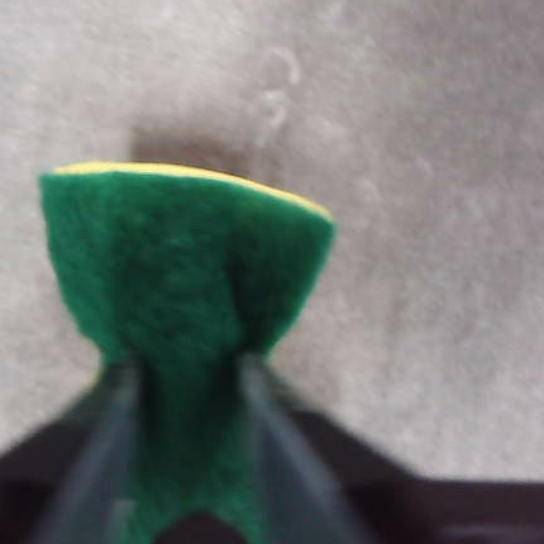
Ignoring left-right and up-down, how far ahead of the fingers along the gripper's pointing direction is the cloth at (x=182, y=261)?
About 0.007 meters

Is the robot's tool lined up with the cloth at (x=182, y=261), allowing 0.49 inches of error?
No

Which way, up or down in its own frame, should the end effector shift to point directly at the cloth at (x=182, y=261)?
Up

